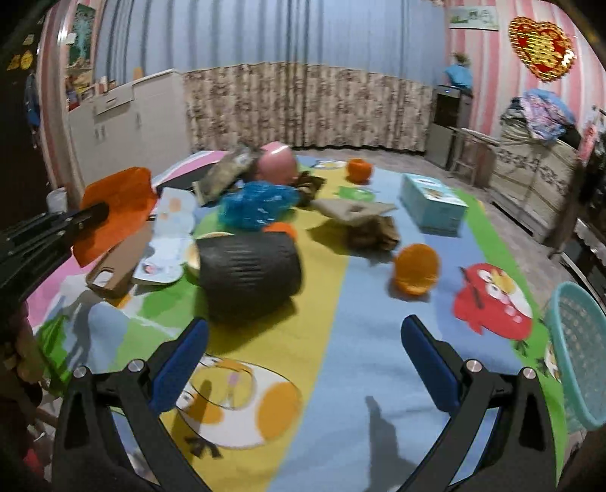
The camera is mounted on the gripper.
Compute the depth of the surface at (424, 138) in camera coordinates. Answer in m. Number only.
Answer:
2.4
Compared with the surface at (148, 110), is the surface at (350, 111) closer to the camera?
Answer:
no
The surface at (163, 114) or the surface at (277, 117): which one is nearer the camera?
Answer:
surface at (163, 114)
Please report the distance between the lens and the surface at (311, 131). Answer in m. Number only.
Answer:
2.2
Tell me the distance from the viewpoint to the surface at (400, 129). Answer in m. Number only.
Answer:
2.3
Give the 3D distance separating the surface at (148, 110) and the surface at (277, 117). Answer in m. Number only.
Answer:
1.2
